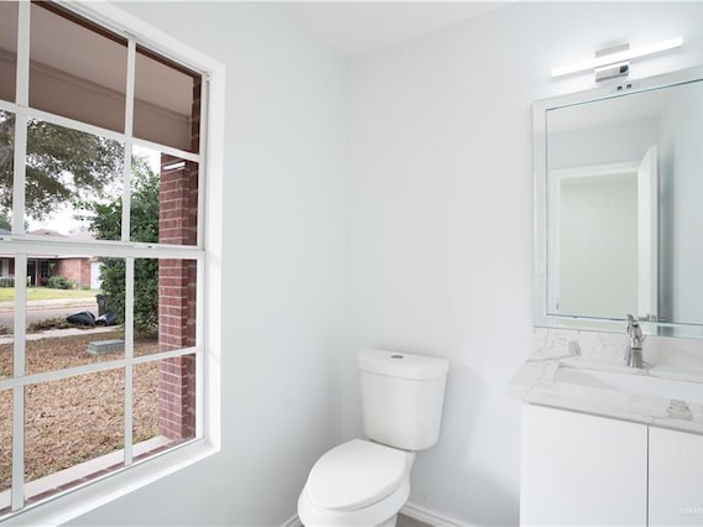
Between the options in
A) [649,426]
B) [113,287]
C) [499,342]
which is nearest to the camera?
[649,426]

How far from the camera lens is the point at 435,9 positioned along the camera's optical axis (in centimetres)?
187

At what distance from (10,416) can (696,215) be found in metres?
2.40

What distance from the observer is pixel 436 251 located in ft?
6.58

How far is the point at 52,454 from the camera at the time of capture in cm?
125

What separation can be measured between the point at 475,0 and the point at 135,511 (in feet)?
8.06

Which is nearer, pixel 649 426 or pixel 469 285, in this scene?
pixel 649 426

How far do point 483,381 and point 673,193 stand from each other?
1098mm

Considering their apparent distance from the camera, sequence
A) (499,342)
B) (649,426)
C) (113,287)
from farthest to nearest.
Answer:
1. (499,342)
2. (113,287)
3. (649,426)

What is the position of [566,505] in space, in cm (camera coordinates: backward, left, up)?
(-121, -67, -75)

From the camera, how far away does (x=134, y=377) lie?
146 cm

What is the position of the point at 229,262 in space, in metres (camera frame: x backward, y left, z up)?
(-1.65, 0.51, 0.00)

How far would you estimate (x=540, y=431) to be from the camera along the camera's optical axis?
4.11ft

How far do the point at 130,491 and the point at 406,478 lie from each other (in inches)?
40.4

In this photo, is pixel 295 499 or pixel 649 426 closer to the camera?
pixel 649 426

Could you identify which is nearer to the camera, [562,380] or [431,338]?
[562,380]

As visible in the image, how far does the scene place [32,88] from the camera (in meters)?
1.21

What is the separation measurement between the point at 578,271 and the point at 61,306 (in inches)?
77.5

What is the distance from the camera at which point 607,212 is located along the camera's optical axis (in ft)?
5.38

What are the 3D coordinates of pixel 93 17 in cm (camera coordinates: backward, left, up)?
(-131, 86, 82)

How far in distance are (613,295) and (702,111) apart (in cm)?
76

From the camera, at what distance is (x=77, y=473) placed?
1299 mm

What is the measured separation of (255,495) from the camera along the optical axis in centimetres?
175
